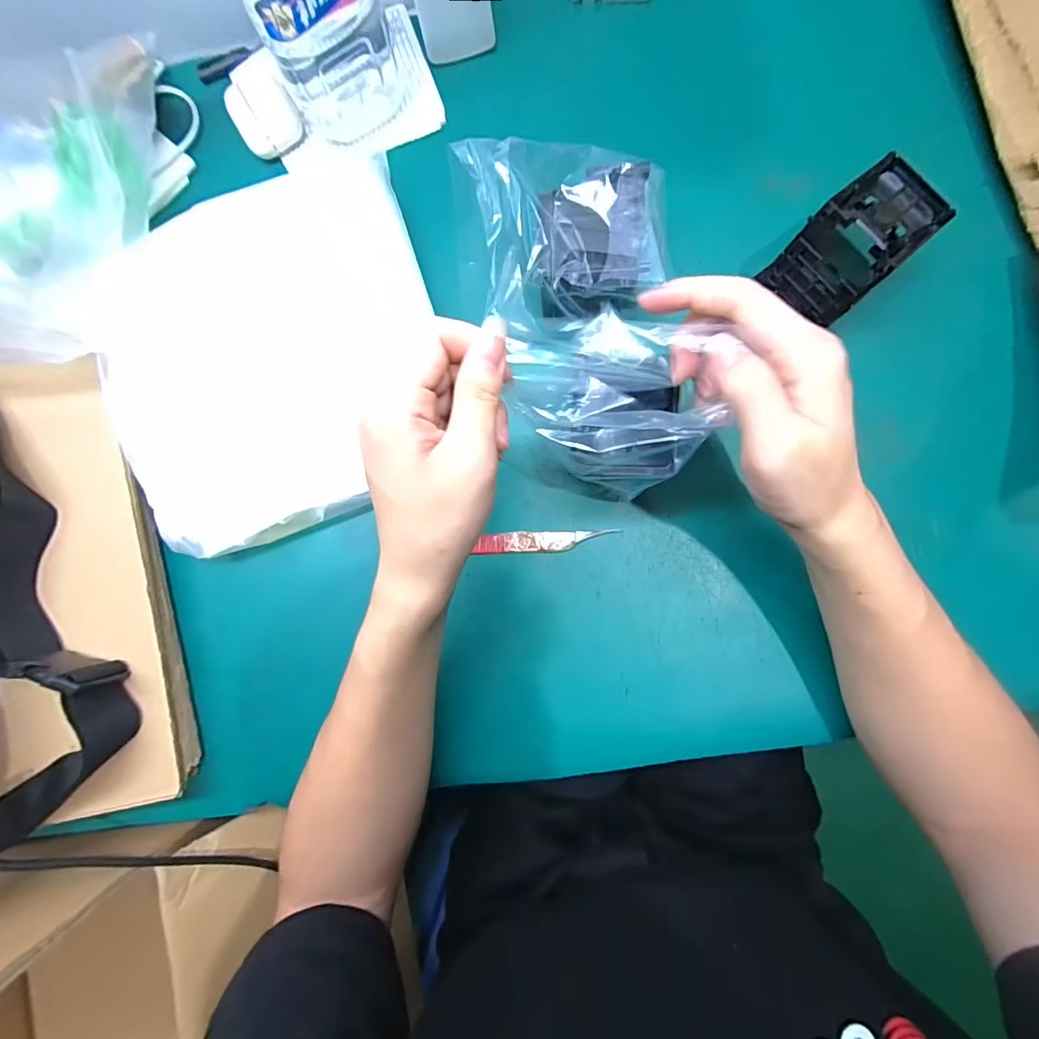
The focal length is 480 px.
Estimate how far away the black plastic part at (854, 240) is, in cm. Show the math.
Endpoints: (784, 302), (923, 179)
Physical size ≈ 11.8 cm
Size in the image = √((923 - 784)² + (302 - 179)²) = 186 px
Depth = focal length × physical size / size in the image = 480 × 11.8 / 186 = 30.5 cm
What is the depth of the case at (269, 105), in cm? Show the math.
Endpoints: (237, 66), (283, 157)
Physical size ≈ 7.7 cm
Size in the image = √((283 - 237)² + (157 - 66)²) = 102 px
Depth = focal length × physical size / size in the image = 480 × 7.7 / 102 = 36.2 cm
